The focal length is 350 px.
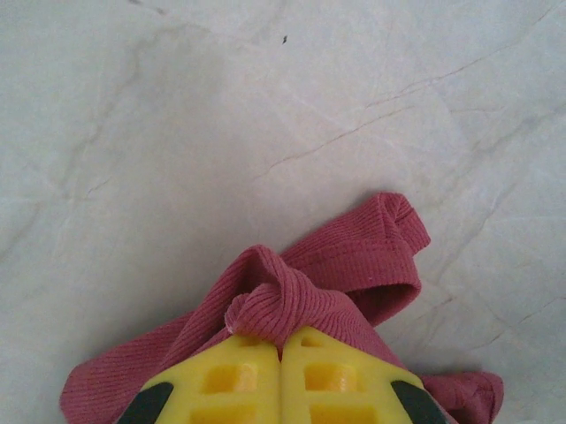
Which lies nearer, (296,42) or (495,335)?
(296,42)

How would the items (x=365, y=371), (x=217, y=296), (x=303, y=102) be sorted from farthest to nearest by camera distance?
(x=303, y=102) > (x=217, y=296) > (x=365, y=371)

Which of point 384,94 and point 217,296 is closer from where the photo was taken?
point 217,296

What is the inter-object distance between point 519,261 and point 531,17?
0.124m

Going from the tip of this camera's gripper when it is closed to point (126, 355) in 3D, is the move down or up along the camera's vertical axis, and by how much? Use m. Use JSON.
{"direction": "down", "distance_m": 0.019}

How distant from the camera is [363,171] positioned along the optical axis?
149 millimetres

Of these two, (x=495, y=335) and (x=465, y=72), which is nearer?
(x=465, y=72)

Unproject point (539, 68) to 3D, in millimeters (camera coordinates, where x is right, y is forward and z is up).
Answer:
(118, 154, 65)

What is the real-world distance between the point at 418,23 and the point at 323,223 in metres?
0.088

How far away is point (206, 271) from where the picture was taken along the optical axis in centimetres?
14.5

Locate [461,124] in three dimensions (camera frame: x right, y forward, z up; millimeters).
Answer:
(82, 153, 40)

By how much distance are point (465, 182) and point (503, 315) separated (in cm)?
9.8

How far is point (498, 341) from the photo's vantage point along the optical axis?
214 millimetres

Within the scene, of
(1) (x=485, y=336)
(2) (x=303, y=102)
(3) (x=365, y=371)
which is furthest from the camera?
(1) (x=485, y=336)

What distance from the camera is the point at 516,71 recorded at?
0.152m

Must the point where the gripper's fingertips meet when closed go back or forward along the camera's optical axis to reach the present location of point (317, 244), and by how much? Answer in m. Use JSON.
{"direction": "forward", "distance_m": 0.053}

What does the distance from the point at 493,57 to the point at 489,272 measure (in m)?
0.112

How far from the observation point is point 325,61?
12.9 cm

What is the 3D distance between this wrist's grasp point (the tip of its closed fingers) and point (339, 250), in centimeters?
5.6

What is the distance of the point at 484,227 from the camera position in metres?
0.178

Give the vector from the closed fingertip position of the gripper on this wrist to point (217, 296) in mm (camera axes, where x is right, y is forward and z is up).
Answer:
(-20, 16, 9)

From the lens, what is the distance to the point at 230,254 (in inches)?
5.74

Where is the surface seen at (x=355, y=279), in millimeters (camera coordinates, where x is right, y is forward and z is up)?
(30, 133, -25)

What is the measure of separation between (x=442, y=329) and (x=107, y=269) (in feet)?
0.581

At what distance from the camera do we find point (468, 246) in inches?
7.07

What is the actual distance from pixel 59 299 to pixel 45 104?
0.239 feet

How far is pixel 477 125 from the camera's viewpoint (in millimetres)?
156
